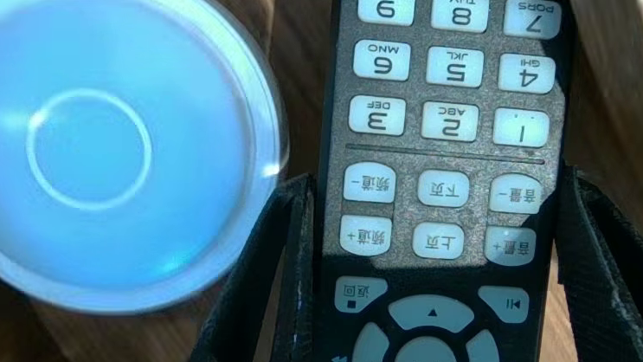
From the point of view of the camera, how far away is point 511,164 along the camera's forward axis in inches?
3.82

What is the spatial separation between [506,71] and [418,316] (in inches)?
1.82

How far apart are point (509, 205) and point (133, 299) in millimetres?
95

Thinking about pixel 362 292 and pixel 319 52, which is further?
pixel 319 52

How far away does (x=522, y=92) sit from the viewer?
96mm

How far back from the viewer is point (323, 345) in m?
0.10

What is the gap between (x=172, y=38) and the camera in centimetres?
13.8

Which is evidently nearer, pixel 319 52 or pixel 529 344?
pixel 529 344

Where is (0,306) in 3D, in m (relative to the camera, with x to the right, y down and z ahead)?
(-0.096, 0.037, 0.172)

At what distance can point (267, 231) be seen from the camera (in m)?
0.09

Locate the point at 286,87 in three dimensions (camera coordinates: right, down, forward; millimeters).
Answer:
(-11, -30, 184)

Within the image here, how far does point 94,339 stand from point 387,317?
0.419 ft

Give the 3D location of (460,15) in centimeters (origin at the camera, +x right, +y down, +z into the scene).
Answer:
(2.4, -2.8, 9.5)

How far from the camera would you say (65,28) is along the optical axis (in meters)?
0.14

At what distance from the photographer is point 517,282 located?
9.8 cm

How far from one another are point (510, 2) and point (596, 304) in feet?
0.17

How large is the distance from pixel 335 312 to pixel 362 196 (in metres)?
0.02

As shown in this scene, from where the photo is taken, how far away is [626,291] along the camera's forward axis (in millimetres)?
75

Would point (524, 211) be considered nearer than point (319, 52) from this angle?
Yes

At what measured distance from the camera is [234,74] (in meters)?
0.14
